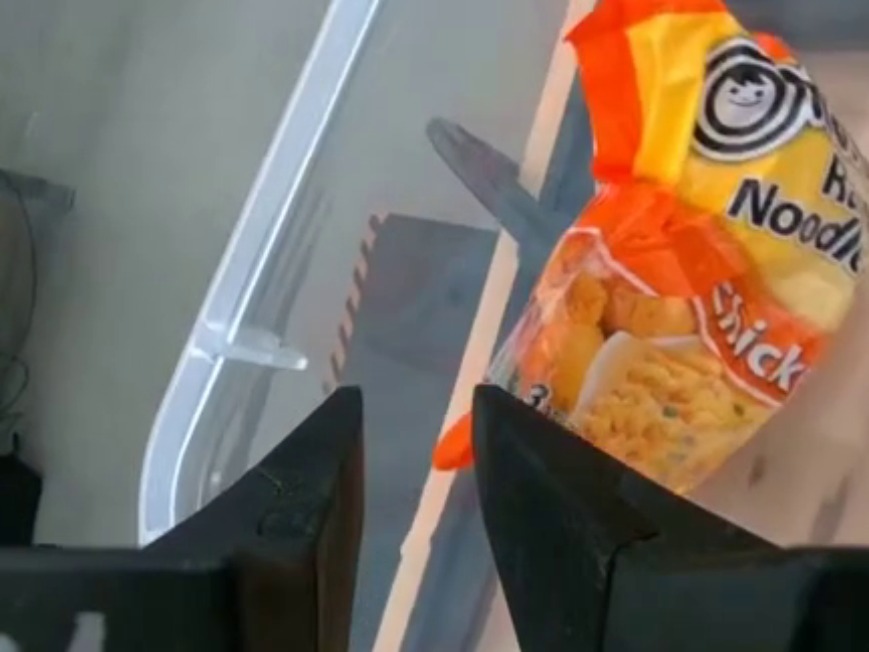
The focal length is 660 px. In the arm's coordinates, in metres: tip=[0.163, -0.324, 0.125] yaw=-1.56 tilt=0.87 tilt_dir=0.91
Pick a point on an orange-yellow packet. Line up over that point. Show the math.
Orange-yellow packet: at (664, 345)
Spot straight below the gripper: (691, 400)
Offset right in the image ≈ 0.022 m, ignoring height (the point only appears left of the landing spot because of the viewpoint)
Offset up in the image ≈ 0.013 m
Image right, in the arm's axes = (cos(yaw), sin(yaw)) = (cos(-1.56), sin(-1.56)) = (0.011, -1.000)
Image up, in the arm's axes = (-sin(yaw), cos(yaw)) = (1.000, 0.011)
Move = offset right × image right + offset up × image up = 0.022 × (0.011, -1.000) + 0.013 × (1.000, 0.011) = (0.013, -0.022) m
Target = tip + move = (0.163, -0.324) + (0.013, -0.022) = (0.176, -0.346) m
Distance to move = √(0.013² + (-0.022)²) = 0.026 m
Lined up already (within 0.02 m)? 0.026 ≥ 0.02, so no
